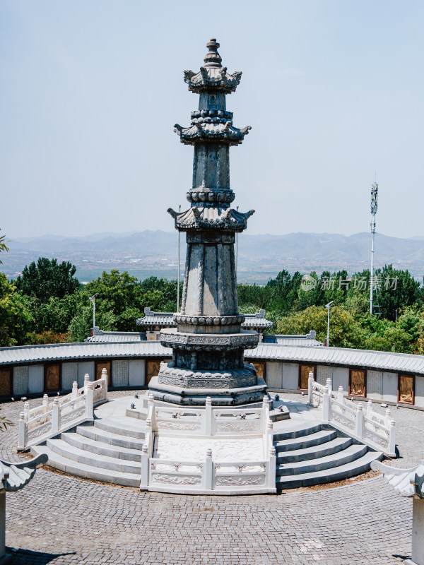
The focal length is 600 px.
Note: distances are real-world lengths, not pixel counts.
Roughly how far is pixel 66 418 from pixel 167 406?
11.4ft

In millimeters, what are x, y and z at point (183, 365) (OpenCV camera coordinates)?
(-1049, 3042, 21812)

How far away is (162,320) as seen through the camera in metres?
43.7

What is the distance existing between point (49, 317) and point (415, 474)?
54257mm

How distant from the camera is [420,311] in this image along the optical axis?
6166cm

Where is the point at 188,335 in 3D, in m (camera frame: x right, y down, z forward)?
(-0.84, 1.90, 21.16)

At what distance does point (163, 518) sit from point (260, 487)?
10.2 ft

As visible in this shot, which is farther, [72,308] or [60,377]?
[72,308]

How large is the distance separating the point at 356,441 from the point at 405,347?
114ft

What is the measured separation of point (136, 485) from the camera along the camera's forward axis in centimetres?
1688

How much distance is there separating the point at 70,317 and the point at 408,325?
33834mm

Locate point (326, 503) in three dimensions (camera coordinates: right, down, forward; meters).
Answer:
(3.09, 5.96, 16.02)

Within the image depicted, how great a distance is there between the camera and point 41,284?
239 ft

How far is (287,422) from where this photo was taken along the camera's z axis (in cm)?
2072

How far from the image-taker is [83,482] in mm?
17172

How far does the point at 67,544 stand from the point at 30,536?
993 millimetres

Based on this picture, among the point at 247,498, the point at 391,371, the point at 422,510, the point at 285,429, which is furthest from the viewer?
the point at 391,371

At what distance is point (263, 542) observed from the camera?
44.8 ft

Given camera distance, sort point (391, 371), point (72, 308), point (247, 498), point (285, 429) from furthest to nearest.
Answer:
1. point (72, 308)
2. point (391, 371)
3. point (285, 429)
4. point (247, 498)

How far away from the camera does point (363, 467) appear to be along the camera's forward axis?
1856 centimetres

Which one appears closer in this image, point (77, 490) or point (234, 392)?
point (77, 490)

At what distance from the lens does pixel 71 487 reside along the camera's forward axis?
16.7 metres

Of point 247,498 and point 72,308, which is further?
point 72,308
